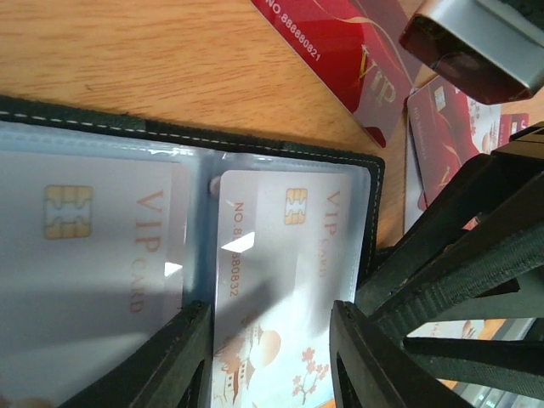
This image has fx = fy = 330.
Operator: How far ahead of the fingertips is the red card near (346, 38), measured along the gripper's pointing direction?
[A] 6.6 cm [B] 3.6 cm [C] 12.1 cm
Robot: A
Operator: What is the distance that the fingertips are from the white credit card near (284, 259)?
[A] 2.0 cm [B] 1.0 cm
Robot: A
Operator: What's the offset between my fingertips and the card holder near (116, 203), per axis of my own frame?
[A] left by 3.6 cm, down by 3.8 cm, back by 0.3 cm [B] right by 3.6 cm, up by 3.8 cm, back by 0.3 cm [C] right by 3.6 cm, down by 3.8 cm, back by 0.3 cm [D] left by 3.6 cm, up by 3.8 cm, back by 0.3 cm
Robot: D
Operator: What translation, sideways and vertical only, points the jaws at the red card near (346, 38)?
[A] right by 2.7 cm, up by 7.3 cm [B] left by 2.7 cm, down by 7.3 cm [C] right by 2.7 cm, down by 7.3 cm [D] left by 2.7 cm, up by 7.3 cm
Robot: A
